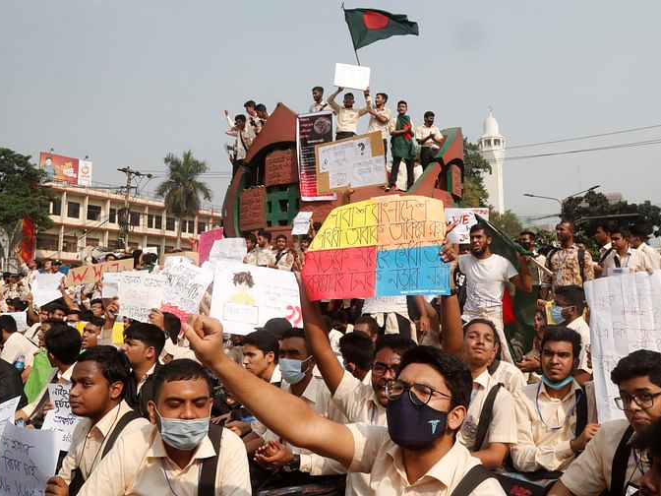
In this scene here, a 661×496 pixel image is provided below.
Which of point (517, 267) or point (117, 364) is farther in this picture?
point (517, 267)

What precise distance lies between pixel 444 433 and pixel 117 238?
229 ft

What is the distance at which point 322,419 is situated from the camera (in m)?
2.27

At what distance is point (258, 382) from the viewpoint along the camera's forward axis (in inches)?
85.6

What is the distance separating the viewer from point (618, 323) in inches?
141

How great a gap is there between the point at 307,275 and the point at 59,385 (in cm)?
205

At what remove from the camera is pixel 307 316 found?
3.33 m

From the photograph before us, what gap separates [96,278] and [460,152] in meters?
9.31

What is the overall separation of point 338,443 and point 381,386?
3.68 ft

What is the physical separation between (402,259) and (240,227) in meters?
12.7

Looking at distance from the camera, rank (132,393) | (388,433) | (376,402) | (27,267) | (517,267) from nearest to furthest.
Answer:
(388,433)
(376,402)
(132,393)
(517,267)
(27,267)

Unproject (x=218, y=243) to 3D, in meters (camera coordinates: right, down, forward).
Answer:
(-2.12, -0.08, 11.43)

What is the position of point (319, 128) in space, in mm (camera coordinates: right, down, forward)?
(-263, -2809, 14036)

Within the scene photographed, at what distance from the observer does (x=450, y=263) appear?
3.46m

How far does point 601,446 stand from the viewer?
2.70 meters

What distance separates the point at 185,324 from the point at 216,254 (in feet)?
30.3

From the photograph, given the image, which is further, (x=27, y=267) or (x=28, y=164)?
(x=28, y=164)

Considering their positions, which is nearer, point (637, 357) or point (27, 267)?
point (637, 357)

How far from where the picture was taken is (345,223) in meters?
3.81

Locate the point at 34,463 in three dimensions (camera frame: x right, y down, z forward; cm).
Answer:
(-180, 131, 372)

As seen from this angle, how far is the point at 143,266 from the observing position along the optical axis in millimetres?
13038

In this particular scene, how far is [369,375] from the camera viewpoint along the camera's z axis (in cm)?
402

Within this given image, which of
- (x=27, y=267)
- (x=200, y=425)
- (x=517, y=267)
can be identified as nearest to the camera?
(x=200, y=425)
